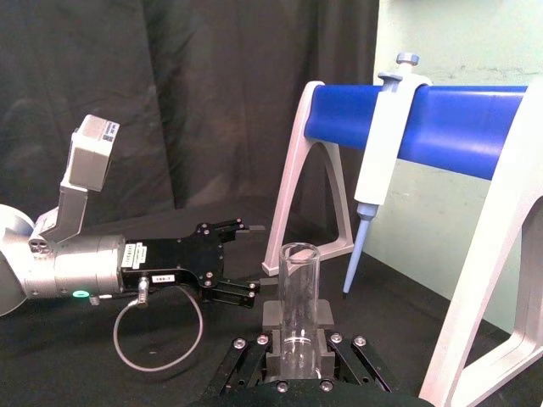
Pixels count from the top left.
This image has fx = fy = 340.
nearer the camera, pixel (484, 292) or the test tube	test tube
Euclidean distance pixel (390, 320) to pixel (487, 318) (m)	0.443
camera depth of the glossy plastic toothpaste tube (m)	not in view
